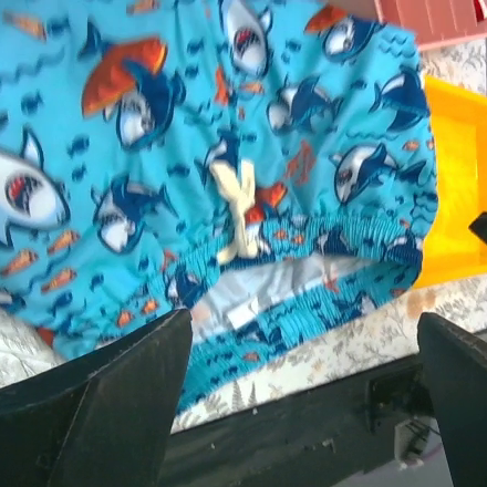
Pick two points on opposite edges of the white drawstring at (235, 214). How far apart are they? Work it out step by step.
Physical size ~ 7.5 cm
Edge pixels: (231, 167), (239, 256)
Size in the image = sqrt((239 - 231)**2 + (256 - 167)**2) = 89 px
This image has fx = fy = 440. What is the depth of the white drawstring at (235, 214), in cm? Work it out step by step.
Distance = focal length * physical size / size in the image = 440 * 7.5 / 89 = 37.1 cm
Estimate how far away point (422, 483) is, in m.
0.627
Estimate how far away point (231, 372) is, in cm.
35.1
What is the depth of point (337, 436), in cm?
50.2
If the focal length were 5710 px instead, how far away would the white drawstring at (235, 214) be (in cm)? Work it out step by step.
Distance = focal length * physical size / size in the image = 5710 * 7.5 / 89 = 481.2 cm
